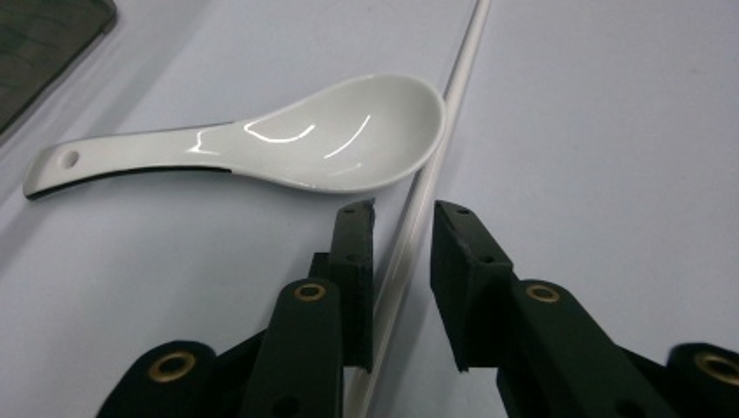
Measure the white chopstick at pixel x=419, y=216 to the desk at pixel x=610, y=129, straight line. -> About 0.087 m.
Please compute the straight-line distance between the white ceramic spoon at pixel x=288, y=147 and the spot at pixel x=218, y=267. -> About 0.046 m.
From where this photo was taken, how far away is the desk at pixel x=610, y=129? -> About 0.146 m.
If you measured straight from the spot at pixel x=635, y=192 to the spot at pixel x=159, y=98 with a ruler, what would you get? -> About 0.179 m.
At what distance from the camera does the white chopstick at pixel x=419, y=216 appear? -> About 0.128 m.
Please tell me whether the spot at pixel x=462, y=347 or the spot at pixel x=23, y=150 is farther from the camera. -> The spot at pixel x=23, y=150.
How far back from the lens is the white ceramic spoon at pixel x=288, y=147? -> About 0.130 m.
